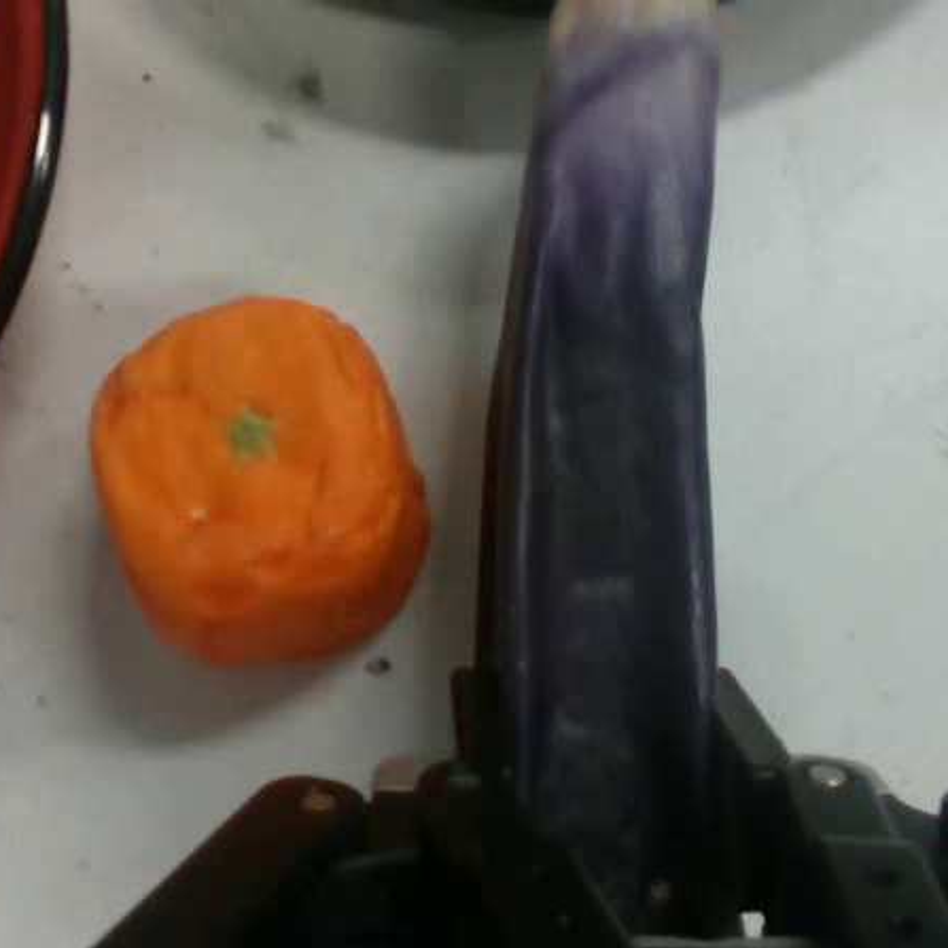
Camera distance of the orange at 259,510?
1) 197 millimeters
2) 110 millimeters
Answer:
1) 197 millimeters
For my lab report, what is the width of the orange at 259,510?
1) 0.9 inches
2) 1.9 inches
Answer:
2) 1.9 inches
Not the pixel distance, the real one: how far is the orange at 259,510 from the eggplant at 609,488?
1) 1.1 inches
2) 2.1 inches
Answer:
2) 2.1 inches
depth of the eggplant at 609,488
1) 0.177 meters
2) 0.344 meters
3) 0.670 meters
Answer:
1) 0.177 meters
